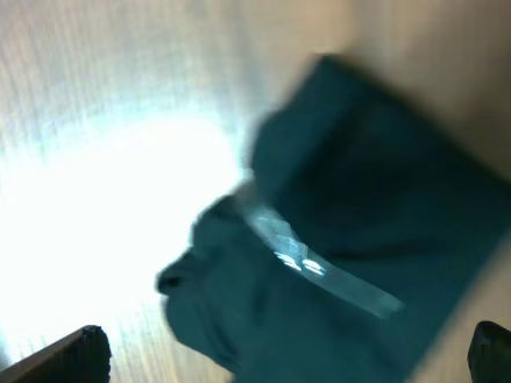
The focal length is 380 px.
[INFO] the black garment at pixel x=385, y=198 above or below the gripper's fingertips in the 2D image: Above
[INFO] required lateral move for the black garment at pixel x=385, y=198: Right
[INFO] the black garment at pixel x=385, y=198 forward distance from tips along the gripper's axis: 10.5 cm
